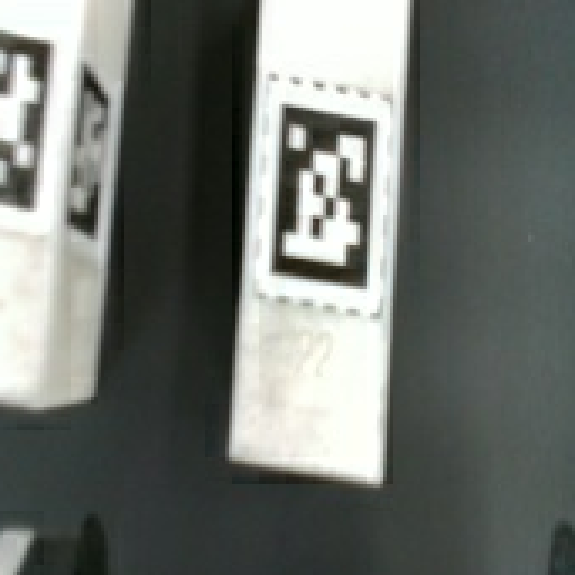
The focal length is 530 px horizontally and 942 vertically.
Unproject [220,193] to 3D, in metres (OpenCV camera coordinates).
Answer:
(-0.018, -0.014, 0.139)

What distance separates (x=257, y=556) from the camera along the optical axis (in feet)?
0.445

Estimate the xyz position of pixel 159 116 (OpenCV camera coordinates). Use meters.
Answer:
(-0.033, -0.025, 0.140)

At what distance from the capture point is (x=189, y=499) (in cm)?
13.6

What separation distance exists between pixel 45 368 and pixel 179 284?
1.54 inches

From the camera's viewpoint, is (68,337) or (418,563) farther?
(418,563)

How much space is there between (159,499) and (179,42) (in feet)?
0.220

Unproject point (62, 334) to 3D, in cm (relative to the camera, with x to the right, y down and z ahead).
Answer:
(-4.8, 0.6, 11.3)

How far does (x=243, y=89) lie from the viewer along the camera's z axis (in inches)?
5.53

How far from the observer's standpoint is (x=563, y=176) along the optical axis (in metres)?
0.143

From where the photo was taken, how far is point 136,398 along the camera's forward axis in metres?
0.137

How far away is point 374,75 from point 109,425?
0.082 m

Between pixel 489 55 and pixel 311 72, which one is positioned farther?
pixel 489 55

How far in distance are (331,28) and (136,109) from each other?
0.183 feet

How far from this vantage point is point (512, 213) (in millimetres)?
142

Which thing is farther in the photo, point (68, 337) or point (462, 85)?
point (462, 85)

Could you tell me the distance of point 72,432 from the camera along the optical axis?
136 mm

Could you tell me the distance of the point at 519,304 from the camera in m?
0.141

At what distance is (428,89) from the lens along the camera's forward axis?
0.468ft

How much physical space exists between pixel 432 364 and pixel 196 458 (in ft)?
0.206
